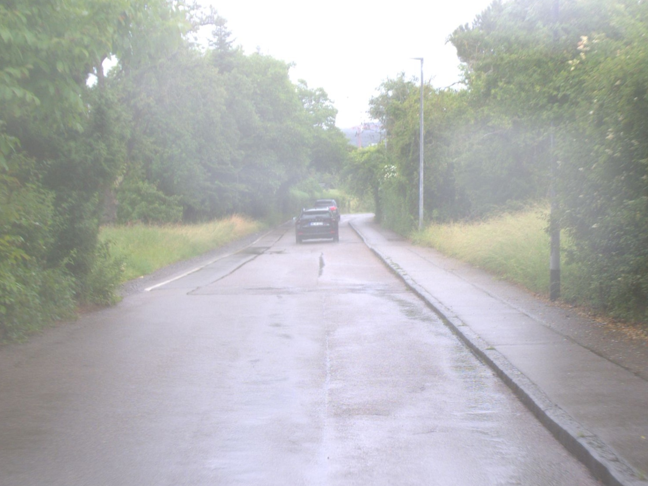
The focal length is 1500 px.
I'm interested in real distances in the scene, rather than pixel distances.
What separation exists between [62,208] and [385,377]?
6662mm

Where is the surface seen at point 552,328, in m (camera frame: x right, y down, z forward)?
(2.59, 0.96, 16.94)

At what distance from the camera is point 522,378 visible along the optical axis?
12.5 m

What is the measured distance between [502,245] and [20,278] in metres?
13.0

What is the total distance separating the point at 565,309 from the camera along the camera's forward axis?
19.7m

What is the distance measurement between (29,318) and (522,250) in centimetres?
1266

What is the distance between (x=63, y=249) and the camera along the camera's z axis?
1998 cm

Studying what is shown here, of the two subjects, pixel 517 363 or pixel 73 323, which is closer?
pixel 517 363

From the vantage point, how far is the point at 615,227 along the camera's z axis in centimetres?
1686

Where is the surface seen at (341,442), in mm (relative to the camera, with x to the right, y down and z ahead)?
(117, 1300, 9835)

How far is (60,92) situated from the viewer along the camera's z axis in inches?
610

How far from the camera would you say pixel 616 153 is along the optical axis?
15217 millimetres

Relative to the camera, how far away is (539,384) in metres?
12.1

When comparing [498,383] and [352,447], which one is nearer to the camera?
[352,447]

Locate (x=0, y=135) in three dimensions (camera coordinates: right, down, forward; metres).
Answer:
(-3.91, -1.29, 18.10)

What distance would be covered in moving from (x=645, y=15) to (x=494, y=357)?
13.9 ft

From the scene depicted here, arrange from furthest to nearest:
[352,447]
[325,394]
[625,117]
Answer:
[625,117]
[325,394]
[352,447]

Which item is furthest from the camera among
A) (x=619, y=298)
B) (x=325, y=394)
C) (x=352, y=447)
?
(x=619, y=298)

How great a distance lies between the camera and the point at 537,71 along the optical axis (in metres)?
18.0

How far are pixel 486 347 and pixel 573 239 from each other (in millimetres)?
5917

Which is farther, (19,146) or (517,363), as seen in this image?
(19,146)

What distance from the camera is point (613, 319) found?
1767 centimetres

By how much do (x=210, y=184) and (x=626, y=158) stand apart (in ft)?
202
